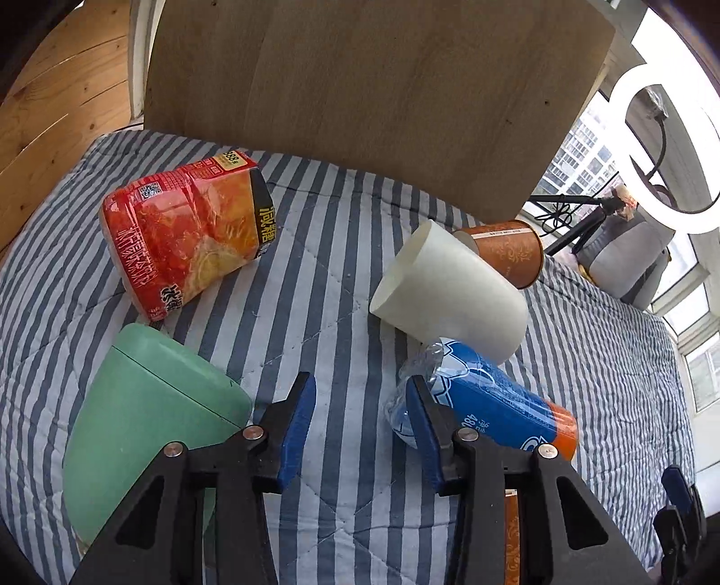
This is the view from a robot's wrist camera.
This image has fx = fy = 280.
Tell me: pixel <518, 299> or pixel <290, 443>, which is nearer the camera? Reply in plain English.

Pixel <290, 443> is closer to the camera.

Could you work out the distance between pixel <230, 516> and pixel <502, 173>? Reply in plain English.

Straight line: 388 millimeters.

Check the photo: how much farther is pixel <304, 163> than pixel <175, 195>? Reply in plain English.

162 millimeters behind.

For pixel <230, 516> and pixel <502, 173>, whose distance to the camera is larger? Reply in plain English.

Pixel <502, 173> is further away.

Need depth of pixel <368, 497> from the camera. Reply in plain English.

Approximately 135 millimeters.

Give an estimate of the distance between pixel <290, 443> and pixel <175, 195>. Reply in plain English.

125 millimeters or so.

